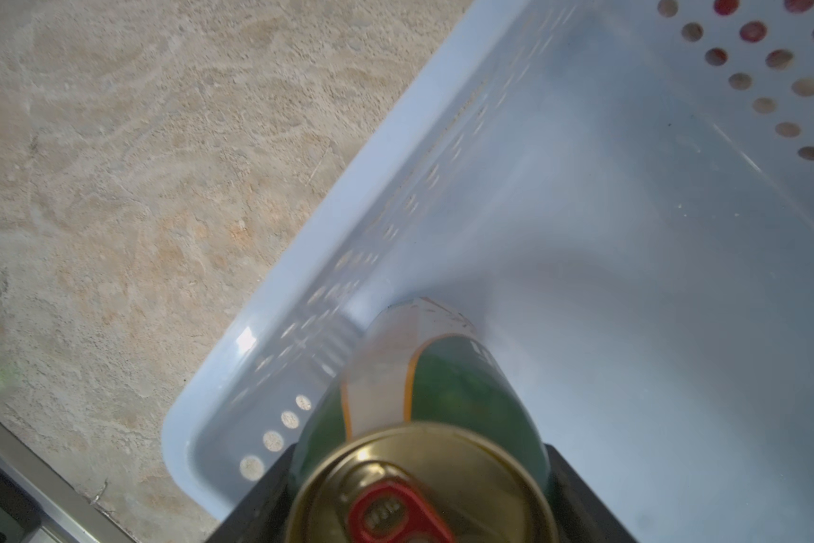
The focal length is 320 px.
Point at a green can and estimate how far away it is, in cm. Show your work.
Pixel: (405, 386)
Endpoints: (309, 420), (531, 420)
Apparent size = 531 - 309 = 222 px
Real size ~ 5.2 cm
Distance = focal length * real size / apparent size = 320 * 5.2 / 222 = 7.5 cm
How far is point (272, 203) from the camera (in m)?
0.175
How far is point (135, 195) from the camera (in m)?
0.178
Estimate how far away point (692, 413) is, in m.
0.173
